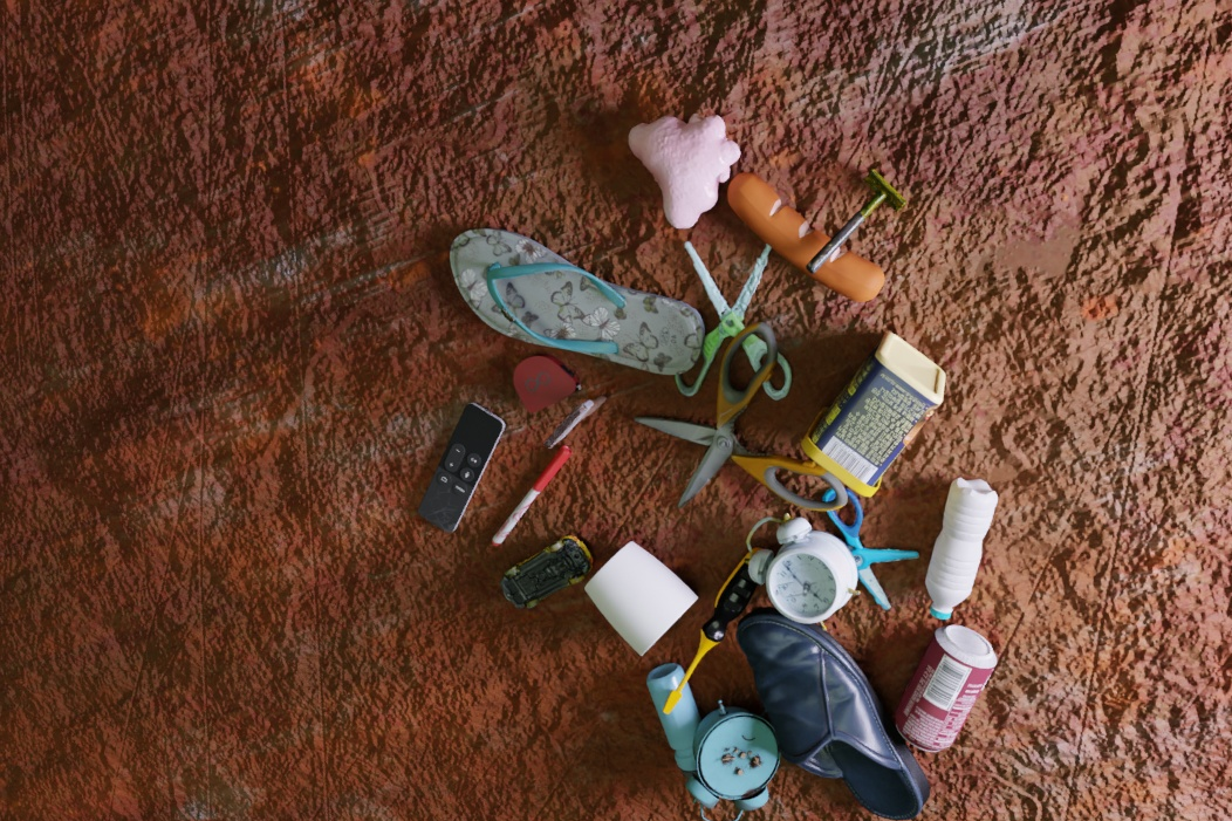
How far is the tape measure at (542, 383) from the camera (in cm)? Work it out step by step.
Opposite edges: (520, 400), (573, 373)
Physical size across the view ≈ 5.9 cm
Apparent size = sqrt((573 - 520)^2 + (400 - 373)^2) = 59 px
Focal length ≈ 1070 px
Distance = focal length * physical size / apparent size = 1070 * 5.9 / 59 = 107.0 cm
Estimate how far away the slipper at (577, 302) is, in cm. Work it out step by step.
Opposite edges: (449, 257), (698, 359)
Physical size across the view ≈ 25.5 cm
Apparent size = sqrt((698 - 449)^2 + (359 - 257)^2) = 269 px
Distance = focal length * physical size / apparent size = 1070 * 25.5 / 269 = 101.4 cm
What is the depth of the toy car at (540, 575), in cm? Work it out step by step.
Opposite edges: (505, 598), (589, 549)
Physical size across the view ≈ 10.1 cm
Apparent size = sqrt((589 - 505)^2 + (598 - 549)^2) = 97 px
Distance = focal length * physical size / apparent size = 1070 * 10.1 / 97 = 111.4 cm
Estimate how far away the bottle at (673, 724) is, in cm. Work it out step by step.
Opposite edges: (656, 666), (695, 769)
Physical size across the view ≈ 11.6 cm
Apparent size = sqrt((695 - 656)^2 + (769 - 666)^2) = 110 px
Distance = focal length * physical size / apparent size = 1070 * 11.6 / 110 = 112.8 cm
